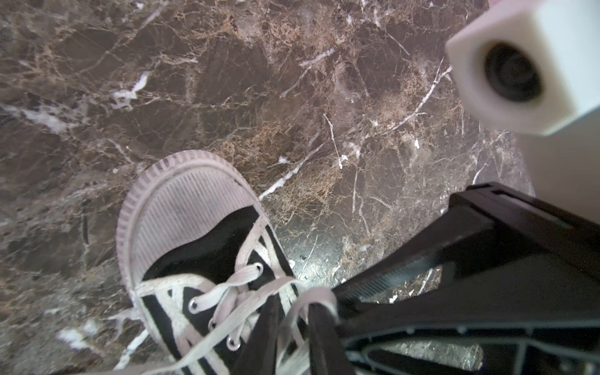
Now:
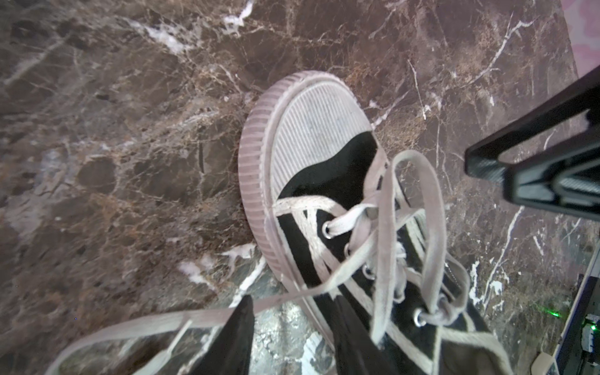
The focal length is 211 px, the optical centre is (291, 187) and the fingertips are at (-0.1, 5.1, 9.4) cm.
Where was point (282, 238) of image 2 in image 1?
[147, 316]
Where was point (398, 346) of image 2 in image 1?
out of view
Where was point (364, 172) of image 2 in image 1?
[238, 247]
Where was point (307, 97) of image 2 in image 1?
[174, 186]
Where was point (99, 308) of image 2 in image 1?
out of view
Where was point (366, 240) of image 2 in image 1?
[228, 316]
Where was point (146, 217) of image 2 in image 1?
[21, 292]
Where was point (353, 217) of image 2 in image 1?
[217, 295]
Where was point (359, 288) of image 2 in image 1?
[219, 360]
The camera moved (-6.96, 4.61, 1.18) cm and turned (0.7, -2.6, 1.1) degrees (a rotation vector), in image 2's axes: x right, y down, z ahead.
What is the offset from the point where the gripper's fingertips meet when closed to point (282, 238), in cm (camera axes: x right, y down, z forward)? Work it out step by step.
In image 1: (147, 316)
Lens distortion: small
Corrected for the turn = (147, 316) rotated by (-0.7, 2.6, -1.1) degrees = (162, 318)
Shift in x = 162 - 282 = -120 px
Pixels from centre = 162 - 291 = -129 px
Depth = (focal length * move right - pixels from centre * move ahead) / shift = (211 * (-6.96) - (-129) * 1.18) / (-120) = (-1468.56 - (-152.22)) / (-120) = -1316.34 / (-120) = 11.0 cm
Right of the camera ≈ -0.5 cm
Down from the camera ≈ 2.5 cm
Offset = (right, down, depth) - fingertips = (-0.5, 2.5, 11.0) - (-0.1, 5.1, 9.4) = (-0.4, -2.6, 1.6) cm
Is that point where the fingertips would close? no
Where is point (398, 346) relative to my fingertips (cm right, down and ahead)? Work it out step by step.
In image 1: out of view, so can't triangulate
Estimated depth ≈ 10.1 cm
Right of the camera ≈ 5.2 cm
Down from the camera ≈ 7.2 cm
Offset = (right, down, depth) - fingertips = (5.2, 7.2, 10.1) - (-0.1, 5.1, 9.4) = (5.3, 2.1, 0.7) cm
Is that point where the fingertips would close? no
